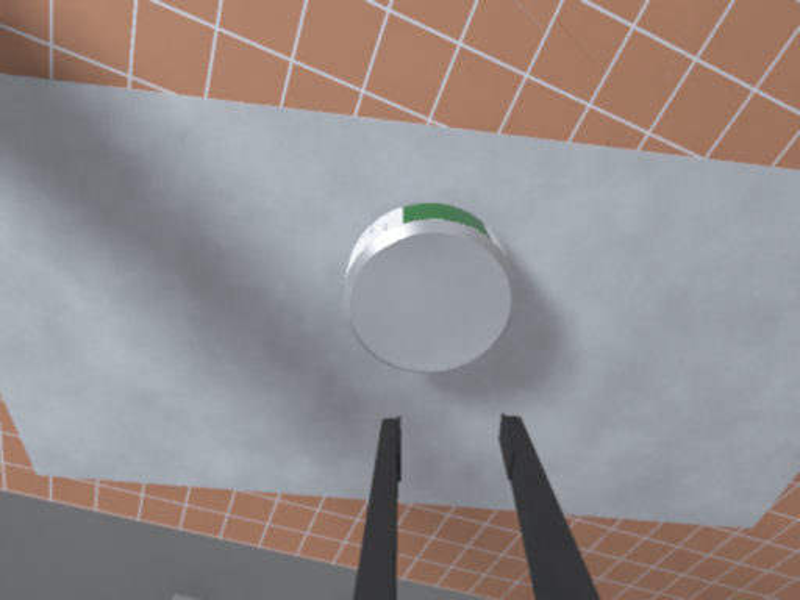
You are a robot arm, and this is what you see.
Give the sideways, vertical and forward/back distances from the fingertips to the spot at pixel (216,510). Measure in millimeters.
Left by 162 mm; down by 220 mm; forward by 116 mm
Is the spot at pixel (711,413) sitting left or right of the fingertips?
Right
Fingers closer to the can or the spot at pixel (16,277)?
The can
Along the approach axis only, how far from the fingertips to the spot at pixel (711,413), in millimeters?
Around 120 mm
